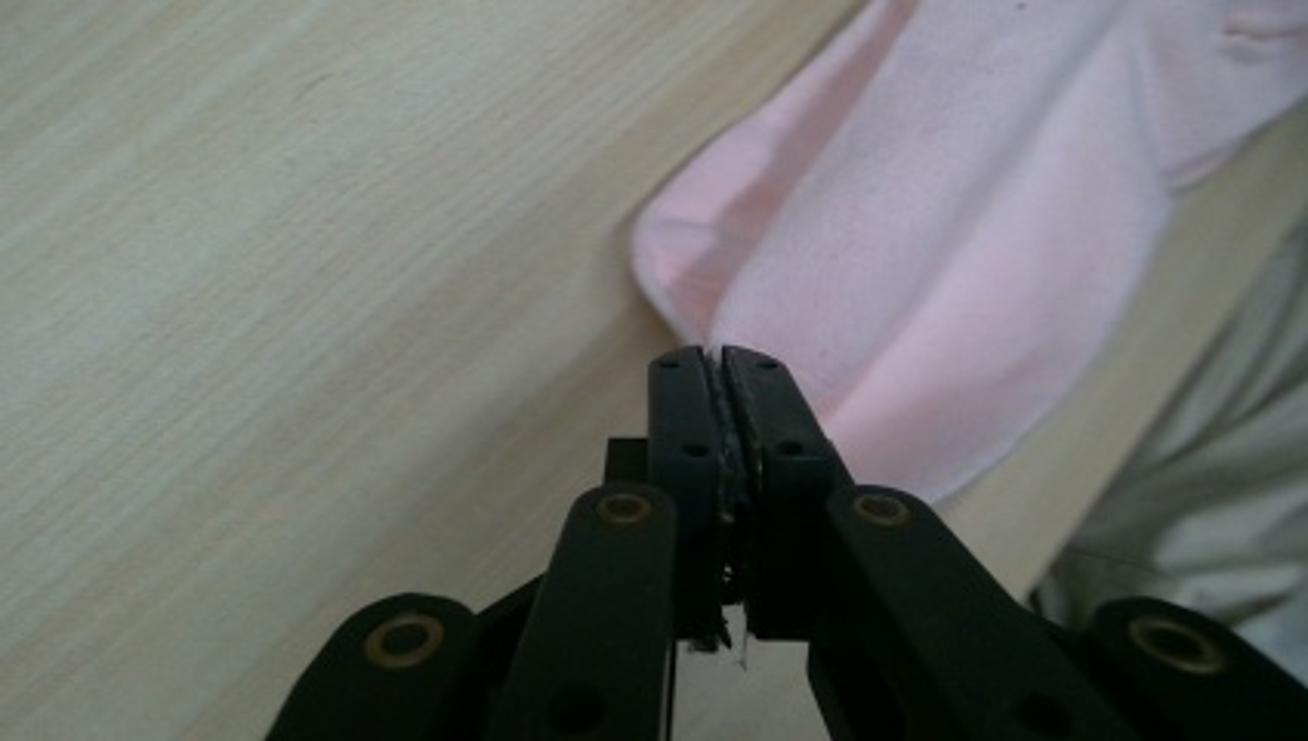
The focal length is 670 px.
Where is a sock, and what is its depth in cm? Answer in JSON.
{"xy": [960, 233], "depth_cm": 12.9}
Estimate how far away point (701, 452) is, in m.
0.079
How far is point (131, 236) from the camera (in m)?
0.119
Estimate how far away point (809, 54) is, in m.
0.154
